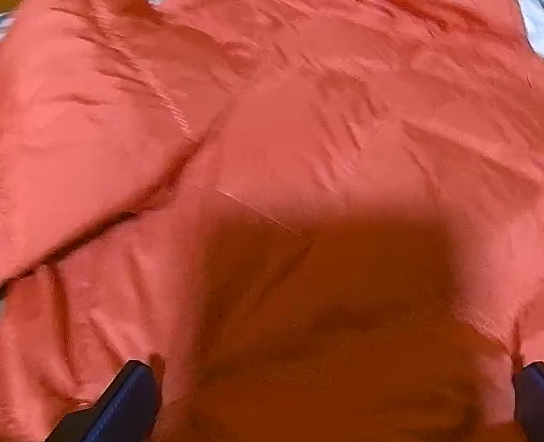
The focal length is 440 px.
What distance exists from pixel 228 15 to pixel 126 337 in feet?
0.642

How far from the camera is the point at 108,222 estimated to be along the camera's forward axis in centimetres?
16.3

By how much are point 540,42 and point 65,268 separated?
304 millimetres

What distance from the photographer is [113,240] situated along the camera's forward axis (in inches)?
6.29

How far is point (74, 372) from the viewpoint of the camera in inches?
4.99

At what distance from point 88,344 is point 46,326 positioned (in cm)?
1.7

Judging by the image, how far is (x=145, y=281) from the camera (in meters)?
0.146

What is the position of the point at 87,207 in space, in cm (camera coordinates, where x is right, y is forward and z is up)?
(-6.9, 15.5, 0.6)

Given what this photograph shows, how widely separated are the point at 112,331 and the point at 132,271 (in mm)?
23

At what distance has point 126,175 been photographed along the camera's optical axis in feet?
0.528

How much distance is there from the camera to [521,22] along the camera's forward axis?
242 mm

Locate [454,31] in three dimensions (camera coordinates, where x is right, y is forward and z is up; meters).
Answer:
(0.108, 0.239, 0.120)

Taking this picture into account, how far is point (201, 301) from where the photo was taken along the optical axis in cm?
13.8

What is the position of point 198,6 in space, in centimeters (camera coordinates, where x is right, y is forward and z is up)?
(-5.0, 25.5, 13.5)

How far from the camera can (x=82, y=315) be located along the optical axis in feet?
0.464

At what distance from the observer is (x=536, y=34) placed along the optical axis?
24.5 cm
